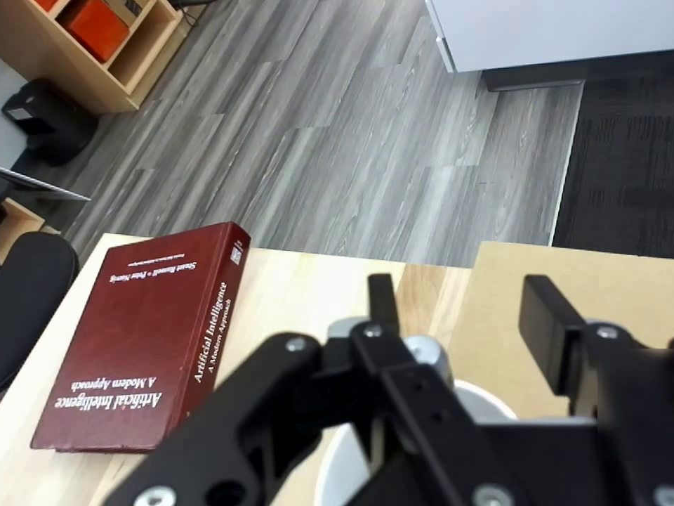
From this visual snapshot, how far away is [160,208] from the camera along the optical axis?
93.24 inches

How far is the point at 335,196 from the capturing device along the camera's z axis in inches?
74.03

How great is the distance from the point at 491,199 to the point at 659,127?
50.2 cm

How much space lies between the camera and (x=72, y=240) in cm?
257.6

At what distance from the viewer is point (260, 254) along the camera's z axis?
1.939 ft

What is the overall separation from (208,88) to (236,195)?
2.940 feet

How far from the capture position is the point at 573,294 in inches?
12.31

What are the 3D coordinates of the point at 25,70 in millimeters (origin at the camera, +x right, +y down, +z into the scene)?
(-1751, -1028, 3017)

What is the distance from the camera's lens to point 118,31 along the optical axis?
2.924 meters

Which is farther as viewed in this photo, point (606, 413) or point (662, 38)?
point (662, 38)

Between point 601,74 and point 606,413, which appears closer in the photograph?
point 606,413

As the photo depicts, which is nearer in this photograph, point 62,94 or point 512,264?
point 512,264

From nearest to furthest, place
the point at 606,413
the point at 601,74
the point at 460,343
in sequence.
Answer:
the point at 606,413 → the point at 460,343 → the point at 601,74

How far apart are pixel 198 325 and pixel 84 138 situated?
2.942 meters

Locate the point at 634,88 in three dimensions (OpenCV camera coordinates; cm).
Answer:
(90.2, -49.8, 151.7)

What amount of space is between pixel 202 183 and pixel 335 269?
1.910 m

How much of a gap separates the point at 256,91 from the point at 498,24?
1.288 meters

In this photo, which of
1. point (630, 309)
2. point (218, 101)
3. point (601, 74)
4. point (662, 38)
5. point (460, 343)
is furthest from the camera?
point (218, 101)

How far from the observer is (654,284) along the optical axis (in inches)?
11.49

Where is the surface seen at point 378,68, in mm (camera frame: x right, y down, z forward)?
(174, -775, 2159)

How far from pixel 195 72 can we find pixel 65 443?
2.726 metres

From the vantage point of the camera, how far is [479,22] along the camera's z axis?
63.46 inches

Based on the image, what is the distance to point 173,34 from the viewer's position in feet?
10.427
